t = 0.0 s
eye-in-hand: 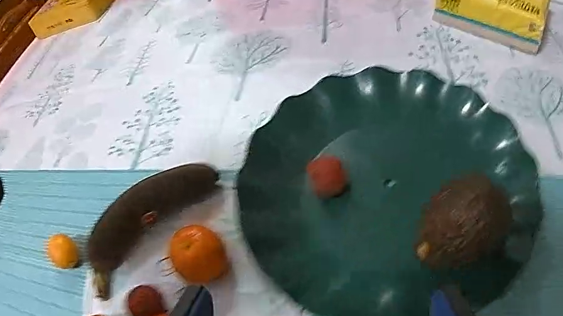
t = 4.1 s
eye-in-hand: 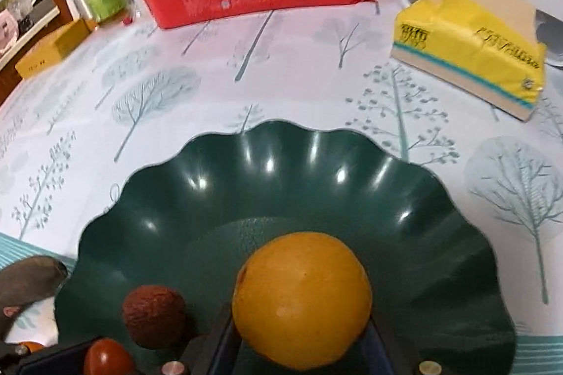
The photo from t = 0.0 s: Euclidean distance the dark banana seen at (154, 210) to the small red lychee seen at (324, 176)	15 centimetres
